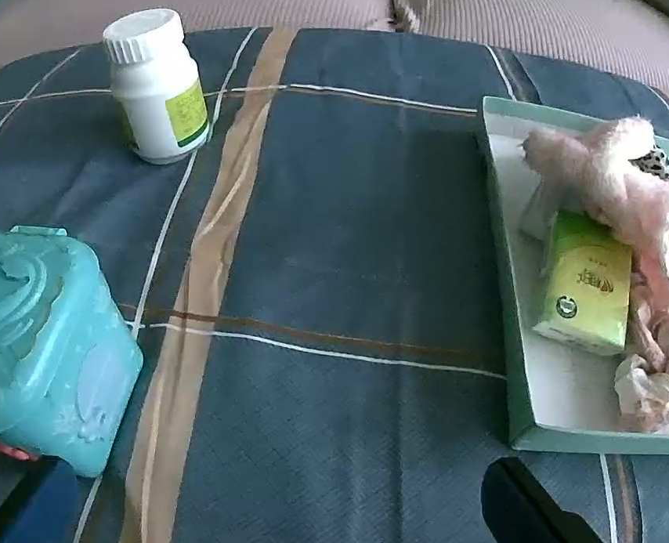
So how far away from us is the spot at (x=471, y=255) in this picture?

25.4 cm

distance camera the spot at (x=59, y=160)

30.3 cm

Does the spot at (x=615, y=230) appear closer to the camera than the spot at (x=294, y=105) in this picture? Reply YES or NO.

YES

How far off is the spot at (x=538, y=341) from whoever took this picture?

22.0 cm

So how far away from us is the spot at (x=338, y=462) in this picture?

18.3 cm

distance camera the spot at (x=210, y=387)

20.3 cm

Say how far the spot at (x=338, y=462) is from the spot at (x=471, y=255).

13.3 cm

The spot at (x=294, y=105) is how far from the spot at (x=59, y=160)?

17.6 cm

